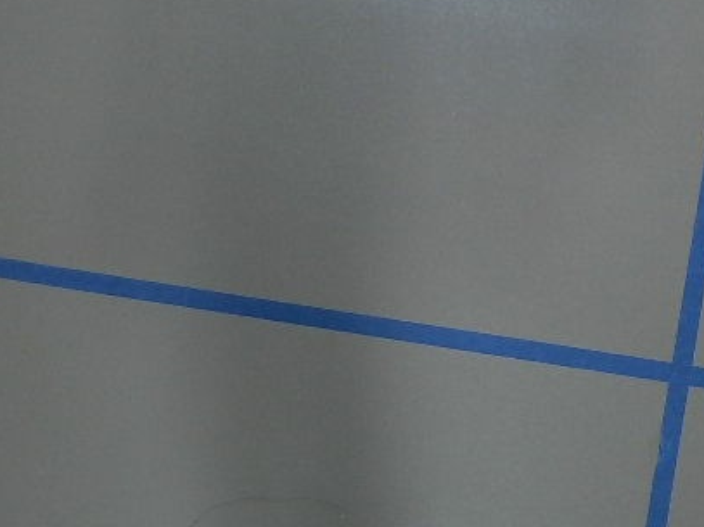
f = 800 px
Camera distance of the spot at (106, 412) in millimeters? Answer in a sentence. Seen from the camera, the spot at (106, 412) lies at a depth of 411 millimetres.
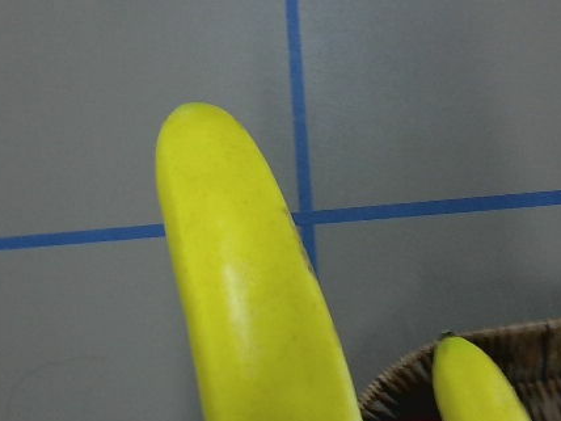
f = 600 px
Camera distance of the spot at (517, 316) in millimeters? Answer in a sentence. Seen from the camera, the spot at (517, 316) lies at a depth of 405 millimetres.
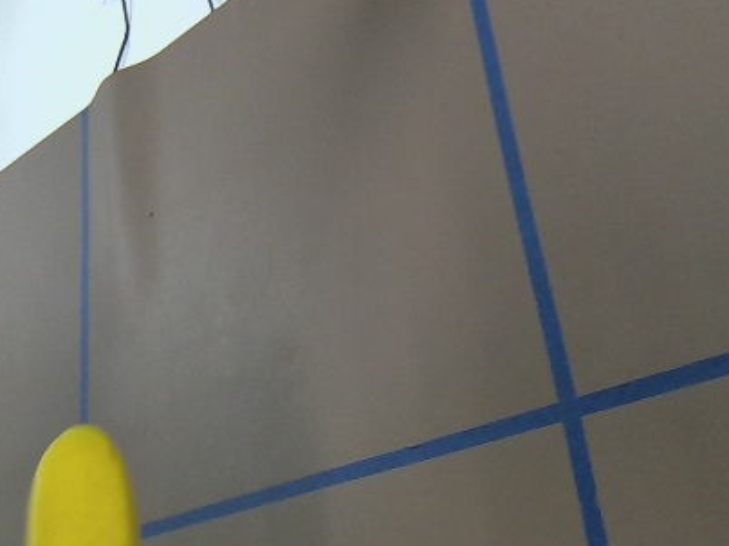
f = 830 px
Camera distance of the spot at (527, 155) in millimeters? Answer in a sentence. Seen from the camera, the spot at (527, 155) lies at a depth of 471 millimetres.
